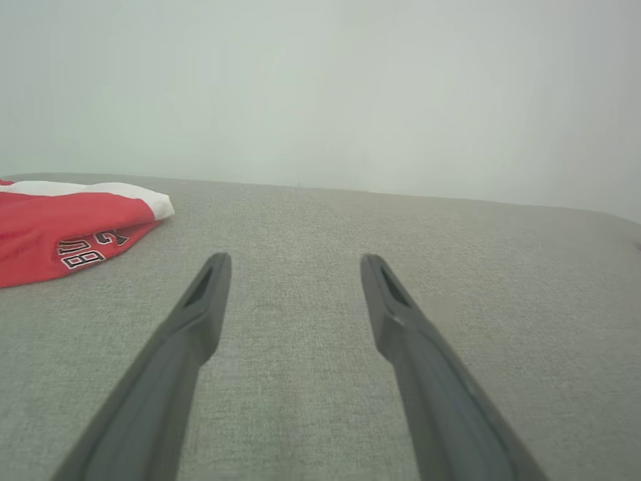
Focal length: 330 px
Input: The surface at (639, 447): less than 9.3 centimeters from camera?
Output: Nope.
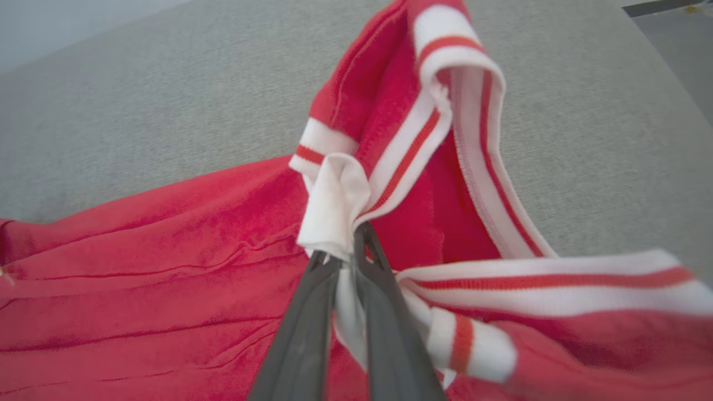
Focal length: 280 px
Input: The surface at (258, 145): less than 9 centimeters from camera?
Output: Nope.
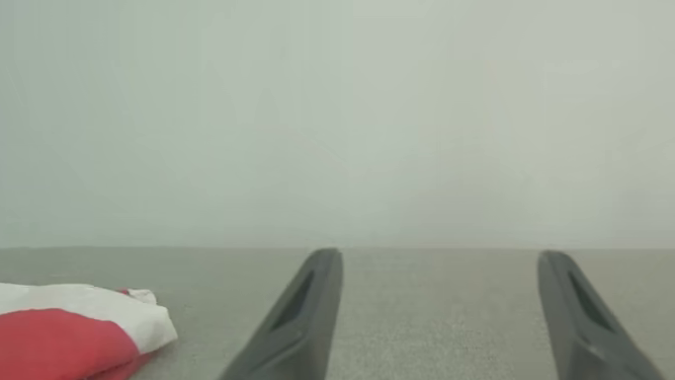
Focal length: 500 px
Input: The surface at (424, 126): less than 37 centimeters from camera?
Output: Nope.
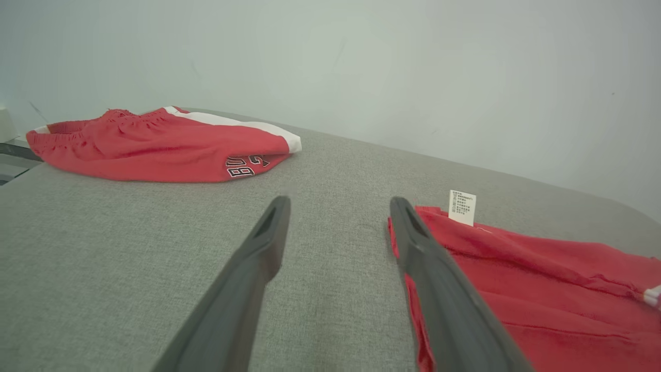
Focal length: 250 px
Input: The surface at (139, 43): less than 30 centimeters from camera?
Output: Nope.
